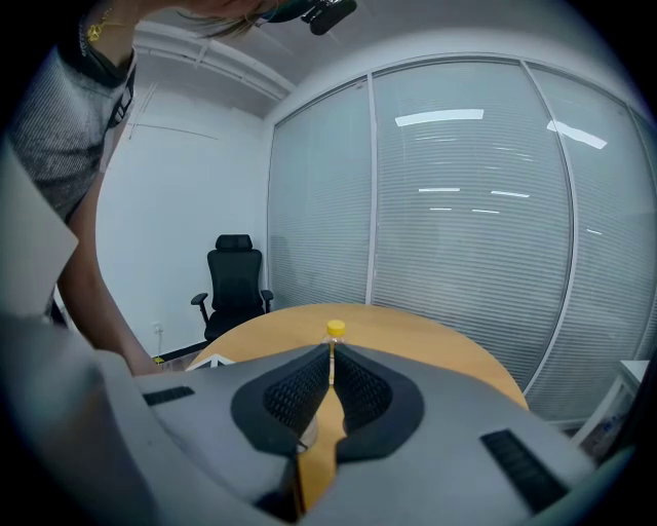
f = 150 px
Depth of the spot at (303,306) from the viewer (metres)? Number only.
0.778
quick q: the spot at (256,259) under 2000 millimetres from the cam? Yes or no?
yes
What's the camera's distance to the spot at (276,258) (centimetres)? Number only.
138.8
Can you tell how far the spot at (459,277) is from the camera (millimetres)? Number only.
613
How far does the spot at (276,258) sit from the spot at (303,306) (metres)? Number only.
0.759
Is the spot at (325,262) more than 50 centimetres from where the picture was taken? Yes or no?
yes
